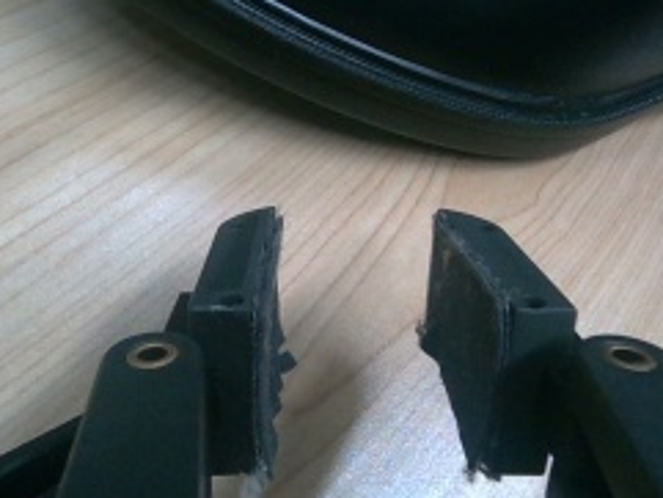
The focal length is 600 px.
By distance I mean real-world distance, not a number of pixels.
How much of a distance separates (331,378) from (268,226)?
0.039m

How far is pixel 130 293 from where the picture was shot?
113 millimetres

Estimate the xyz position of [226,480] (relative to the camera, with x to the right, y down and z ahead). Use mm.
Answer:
(-18, 40, 102)

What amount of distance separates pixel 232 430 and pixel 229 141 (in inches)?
3.18

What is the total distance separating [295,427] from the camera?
0.111 metres

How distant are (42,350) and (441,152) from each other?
0.108 metres

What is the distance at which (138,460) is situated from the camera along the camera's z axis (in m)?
0.054

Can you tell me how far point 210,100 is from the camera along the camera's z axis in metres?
0.144

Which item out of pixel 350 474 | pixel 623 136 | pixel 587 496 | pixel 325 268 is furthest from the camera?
pixel 623 136

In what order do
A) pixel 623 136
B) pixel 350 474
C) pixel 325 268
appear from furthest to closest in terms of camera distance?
pixel 623 136
pixel 325 268
pixel 350 474

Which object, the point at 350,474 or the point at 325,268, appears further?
the point at 325,268

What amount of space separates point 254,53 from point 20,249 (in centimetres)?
6.1

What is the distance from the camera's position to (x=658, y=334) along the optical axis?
5.99 inches

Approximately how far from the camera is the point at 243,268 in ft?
0.265

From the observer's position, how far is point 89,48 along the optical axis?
0.459ft

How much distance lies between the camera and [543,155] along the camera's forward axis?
0.166m

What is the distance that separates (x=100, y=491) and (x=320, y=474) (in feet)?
0.207

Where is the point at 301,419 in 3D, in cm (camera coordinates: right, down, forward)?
(-0.6, 3.2, 11.2)

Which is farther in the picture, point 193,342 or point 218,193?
point 218,193

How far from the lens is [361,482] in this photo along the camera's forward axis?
110mm

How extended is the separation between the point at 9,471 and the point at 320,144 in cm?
10.5

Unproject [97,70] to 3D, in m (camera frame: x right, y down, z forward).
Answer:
(-0.055, -0.042, 0.137)

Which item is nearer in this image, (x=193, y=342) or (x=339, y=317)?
(x=193, y=342)
